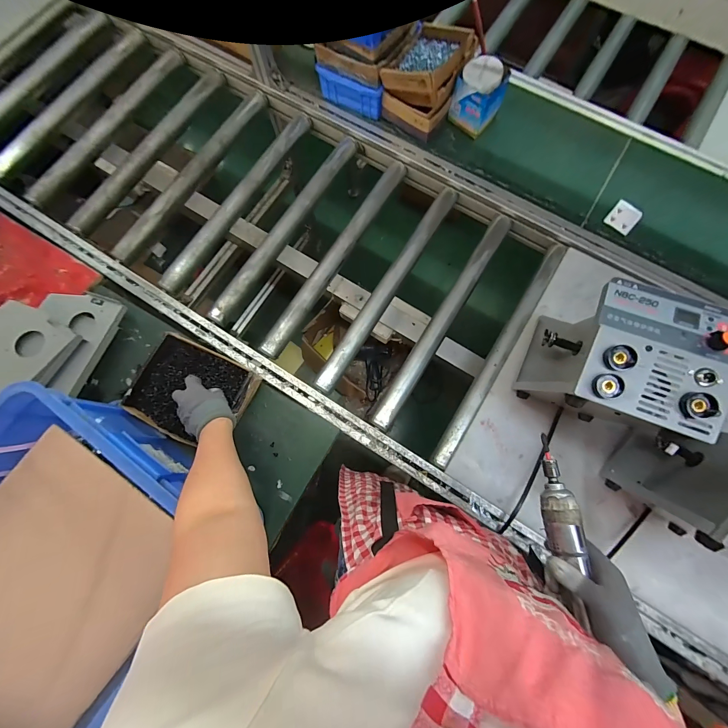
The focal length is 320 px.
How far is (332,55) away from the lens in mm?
726

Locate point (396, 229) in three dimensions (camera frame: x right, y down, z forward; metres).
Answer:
(0.154, -0.638, 1.514)

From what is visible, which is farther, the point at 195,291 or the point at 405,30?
the point at 195,291

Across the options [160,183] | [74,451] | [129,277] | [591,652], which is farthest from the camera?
[160,183]

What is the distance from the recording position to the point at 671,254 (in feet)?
2.31

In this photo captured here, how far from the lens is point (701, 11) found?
0.38m

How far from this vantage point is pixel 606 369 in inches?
15.28

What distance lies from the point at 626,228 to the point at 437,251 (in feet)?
2.91

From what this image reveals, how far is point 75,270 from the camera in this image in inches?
28.97

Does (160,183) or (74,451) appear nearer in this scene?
(74,451)

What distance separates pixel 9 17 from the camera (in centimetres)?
96.2

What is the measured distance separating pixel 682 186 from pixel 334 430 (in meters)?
1.03

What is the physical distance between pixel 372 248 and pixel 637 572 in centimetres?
144.2

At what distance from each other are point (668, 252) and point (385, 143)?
70.3cm

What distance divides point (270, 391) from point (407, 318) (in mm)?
464

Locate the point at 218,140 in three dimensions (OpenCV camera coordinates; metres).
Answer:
(-0.378, -0.581, 0.826)

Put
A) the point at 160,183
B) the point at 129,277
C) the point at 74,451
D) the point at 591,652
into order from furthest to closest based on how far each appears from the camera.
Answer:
the point at 160,183 → the point at 129,277 → the point at 74,451 → the point at 591,652

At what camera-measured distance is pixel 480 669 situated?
0.18m

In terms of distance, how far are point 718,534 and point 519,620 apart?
0.33 metres

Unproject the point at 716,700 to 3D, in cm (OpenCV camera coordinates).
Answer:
(76.9, 73.5, 69.6)

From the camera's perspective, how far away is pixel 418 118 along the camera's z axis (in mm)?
759

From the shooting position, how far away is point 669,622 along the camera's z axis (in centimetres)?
57.3

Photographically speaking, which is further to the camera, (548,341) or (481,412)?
(481,412)
